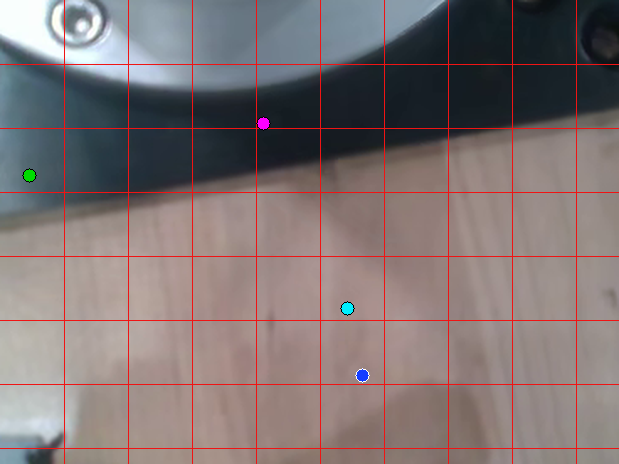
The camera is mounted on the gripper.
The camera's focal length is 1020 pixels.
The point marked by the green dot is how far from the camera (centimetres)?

about 17 centimetres

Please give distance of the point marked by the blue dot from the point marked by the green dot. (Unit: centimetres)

about 7 centimetres

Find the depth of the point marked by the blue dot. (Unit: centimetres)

about 18 centimetres

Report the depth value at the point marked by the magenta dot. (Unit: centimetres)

about 16 centimetres

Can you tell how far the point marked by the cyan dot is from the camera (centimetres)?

about 18 centimetres

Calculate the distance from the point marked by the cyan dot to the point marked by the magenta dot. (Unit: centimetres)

about 4 centimetres

